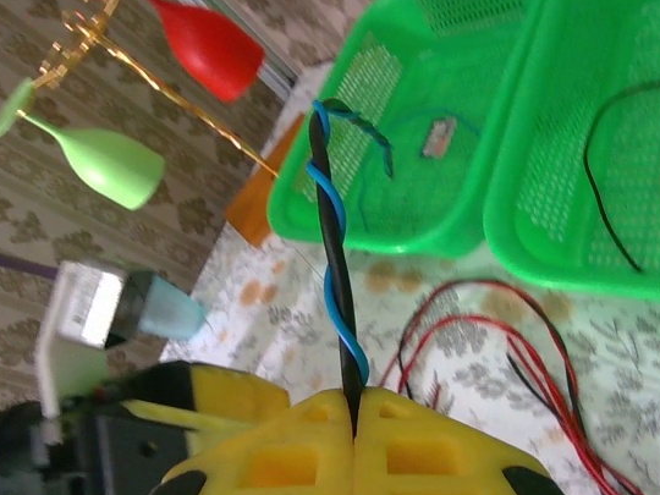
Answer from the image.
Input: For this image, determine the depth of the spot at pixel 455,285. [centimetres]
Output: 45.2 cm.
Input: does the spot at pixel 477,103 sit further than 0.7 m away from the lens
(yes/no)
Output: No.
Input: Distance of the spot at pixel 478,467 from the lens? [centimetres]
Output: 6.4 cm.
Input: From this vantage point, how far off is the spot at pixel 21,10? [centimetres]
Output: 64.4 cm.
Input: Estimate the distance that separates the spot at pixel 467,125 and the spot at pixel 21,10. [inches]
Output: 24.1 in.
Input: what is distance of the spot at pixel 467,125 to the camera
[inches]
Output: 21.0 in.
